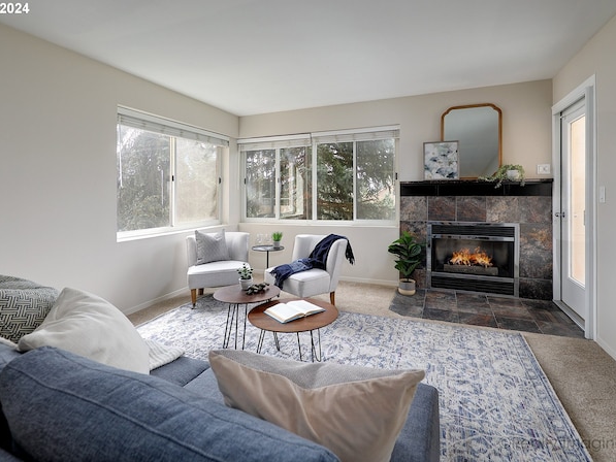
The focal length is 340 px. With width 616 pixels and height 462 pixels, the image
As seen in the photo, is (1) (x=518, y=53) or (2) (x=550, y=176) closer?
(1) (x=518, y=53)

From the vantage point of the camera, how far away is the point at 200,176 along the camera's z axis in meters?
4.98

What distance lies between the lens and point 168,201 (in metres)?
4.38

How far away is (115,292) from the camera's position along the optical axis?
349cm

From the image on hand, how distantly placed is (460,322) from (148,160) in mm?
3900

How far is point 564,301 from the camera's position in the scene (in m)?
3.66

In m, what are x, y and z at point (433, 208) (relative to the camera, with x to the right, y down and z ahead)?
(1.63, -0.29, 4.32)

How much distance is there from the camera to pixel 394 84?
392cm

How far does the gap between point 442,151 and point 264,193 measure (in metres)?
2.76

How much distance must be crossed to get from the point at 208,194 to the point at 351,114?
2414 mm

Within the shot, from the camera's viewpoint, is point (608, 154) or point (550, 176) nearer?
point (608, 154)

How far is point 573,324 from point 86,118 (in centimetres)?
497

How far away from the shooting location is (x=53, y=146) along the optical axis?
292 cm

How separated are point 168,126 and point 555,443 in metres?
4.54

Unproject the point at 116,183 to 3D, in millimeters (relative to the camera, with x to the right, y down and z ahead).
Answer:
(-1983, -496, 3513)

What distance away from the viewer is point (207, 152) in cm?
510

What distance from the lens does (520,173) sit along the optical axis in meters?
3.87

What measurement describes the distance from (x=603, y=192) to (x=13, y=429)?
11.6 feet

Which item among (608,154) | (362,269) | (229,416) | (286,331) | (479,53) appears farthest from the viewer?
(362,269)

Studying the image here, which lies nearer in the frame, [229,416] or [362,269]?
[229,416]

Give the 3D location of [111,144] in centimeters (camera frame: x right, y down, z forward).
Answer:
(-198, -87, 344)

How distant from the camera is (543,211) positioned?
3856 millimetres

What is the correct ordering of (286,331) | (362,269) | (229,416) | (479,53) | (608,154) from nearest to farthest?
(229,416)
(286,331)
(608,154)
(479,53)
(362,269)
